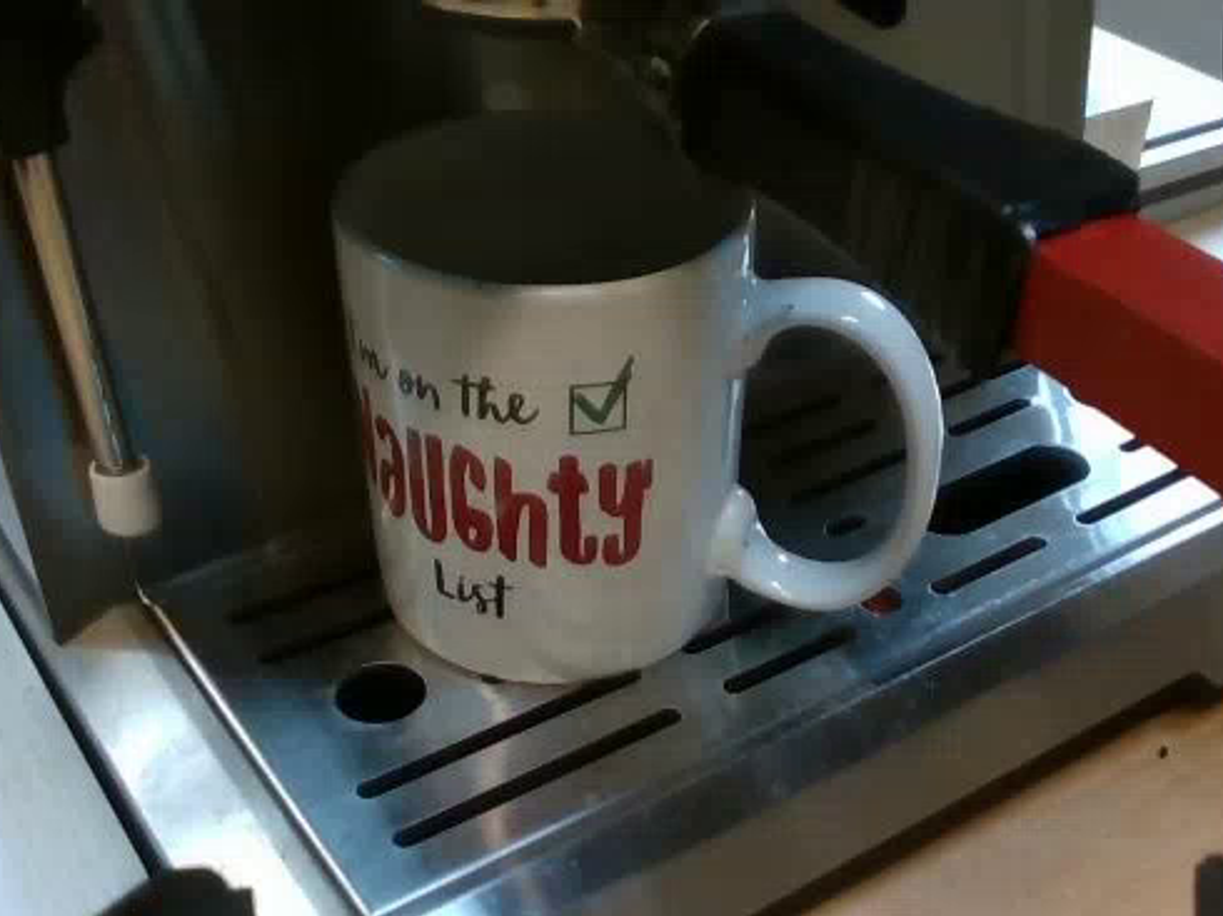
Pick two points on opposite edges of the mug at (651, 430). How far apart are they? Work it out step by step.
Physical size ≈ 10.9 cm
Edge pixels: (605, 117), (683, 645)
Apparent size = √((683 − 605)² + (645 − 117)²) = 534 px
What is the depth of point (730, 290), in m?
0.281
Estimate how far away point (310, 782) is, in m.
0.295
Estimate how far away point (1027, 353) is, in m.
0.191
